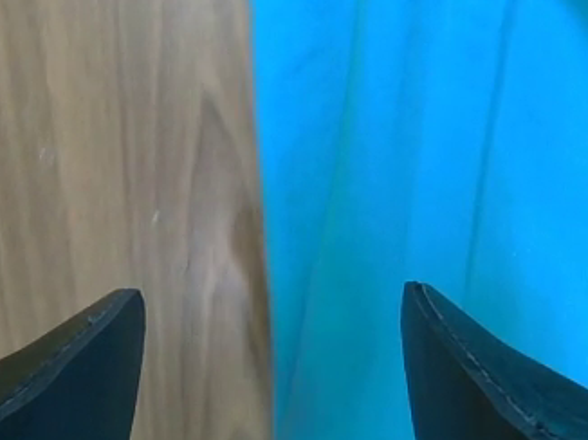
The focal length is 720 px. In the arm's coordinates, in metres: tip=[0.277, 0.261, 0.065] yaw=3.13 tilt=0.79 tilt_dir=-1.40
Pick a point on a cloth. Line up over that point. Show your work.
Cloth: pixel (563, 2)
Where the gripper would land: (301, 270)
Error right in the picture ≈ 0.062 m
Error up in the picture ≈ 0.064 m
Picture right, in the arm's axes = (cos(yaw), sin(yaw)) = (cos(3.13), sin(3.13)) = (-1.000, 0.012)
Picture up, in the arm's axes = (-sin(yaw), cos(yaw)) = (-0.012, -1.000)
Move = error right × picture right + error up × picture up = 0.062 × (-1.000, 0.012) + 0.064 × (-0.012, -1.000) = (-0.063, -0.063) m
Target = tip + move = (0.277, 0.261) + (-0.063, -0.063) = (0.214, 0.198) m
Distance to move = √((-0.063)² + (-0.063)²) = 0.089 m
Lined up before moving (within 0.02 m)? 0.089 ≥ 0.02, so no
